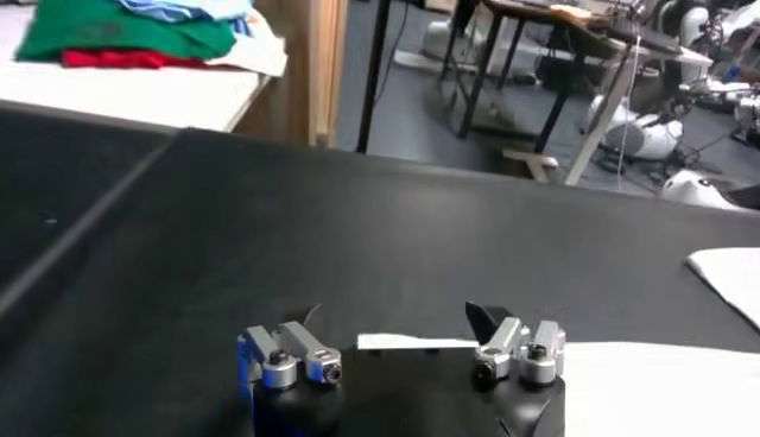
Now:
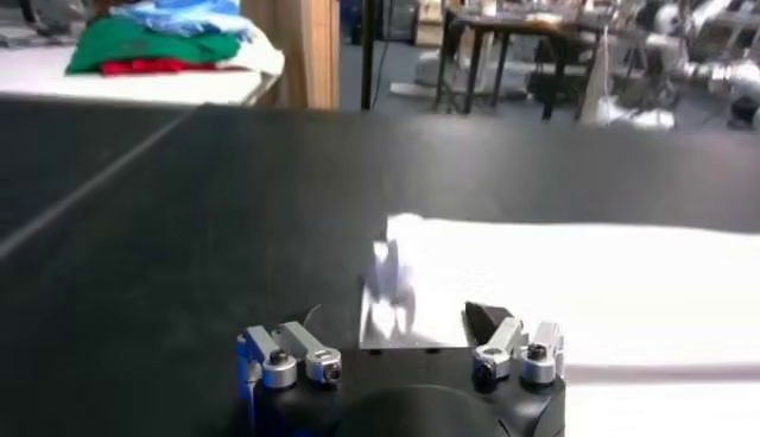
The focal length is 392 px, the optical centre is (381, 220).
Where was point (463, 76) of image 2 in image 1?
[473, 54]
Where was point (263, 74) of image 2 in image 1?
[260, 75]
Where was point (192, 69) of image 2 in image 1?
[177, 65]
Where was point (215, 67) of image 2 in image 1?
[204, 64]
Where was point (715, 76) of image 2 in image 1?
[743, 103]
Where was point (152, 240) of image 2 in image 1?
[97, 409]
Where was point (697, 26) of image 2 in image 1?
[725, 36]
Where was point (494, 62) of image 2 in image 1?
[507, 42]
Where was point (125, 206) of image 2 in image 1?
[66, 331]
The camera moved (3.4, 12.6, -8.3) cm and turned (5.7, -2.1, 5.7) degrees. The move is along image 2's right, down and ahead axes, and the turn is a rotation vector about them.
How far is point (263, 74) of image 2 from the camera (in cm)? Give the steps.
Match in image 1: (260, 75)
Lens distortion: small
Corrected for the turn = (260, 75) rotated by (-5.7, 2.1, -5.7) degrees = (268, 131)
Parallax in y = 131 - 74 = 57 px
Pixels from centre = 131 - 220 = -89 px
Depth = (focal length * move down - pixels from centre * move ahead) / parallax = (392 * 12.6 - (-89) * (-8.3)) / 57 = (4939.2 - 738.7) / 57 = 4200.5 / 57 = 73.7 cm
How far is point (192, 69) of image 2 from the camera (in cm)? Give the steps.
Match in image 1: (177, 65)
Lens distortion: small
Corrected for the turn = (177, 65) rotated by (-5.7, 2.1, -5.7) degrees = (189, 130)
Parallax in y = 130 - 69 = 61 px
Pixels from centre = 130 - 220 = -90 px
Depth = (focal length * move down - pixels from centre * move ahead) / parallax = (392 * 12.6 - (-90) * (-8.3)) / 61 = (4939.2 - 747) / 61 = 4192.2 / 61 = 68.7 cm
